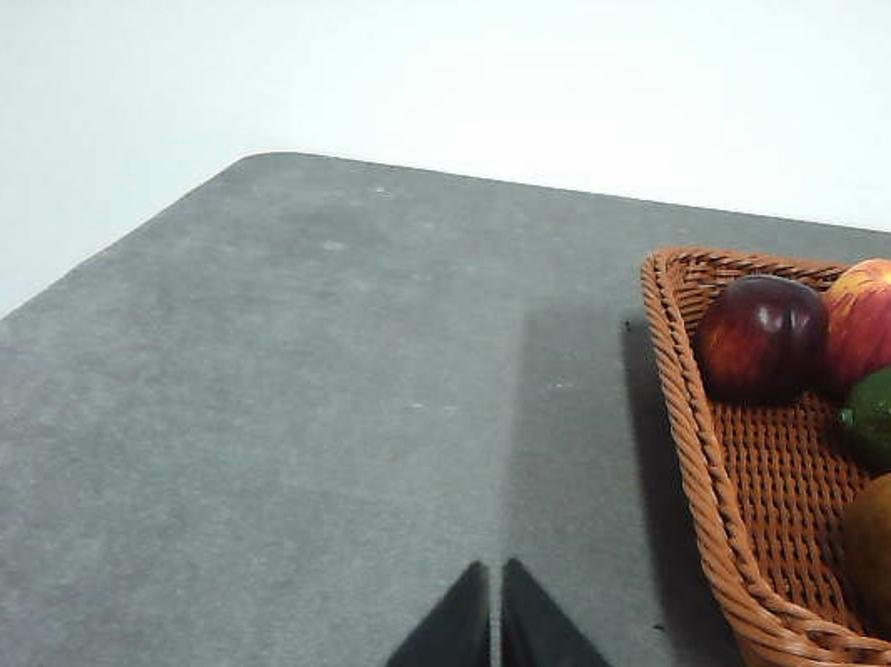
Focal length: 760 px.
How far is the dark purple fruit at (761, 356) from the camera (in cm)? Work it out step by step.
Physical size ≈ 6.3 cm
Edges: (761, 275), (761, 404)
Size in pixels = 404 − 275 = 129 px
Distance from the camera = focal length × physical size ÷ size in pixels = 760 × 6.3 ÷ 129 = 37.1 cm
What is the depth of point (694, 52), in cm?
64.6
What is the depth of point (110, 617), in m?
0.248
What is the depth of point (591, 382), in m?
0.411
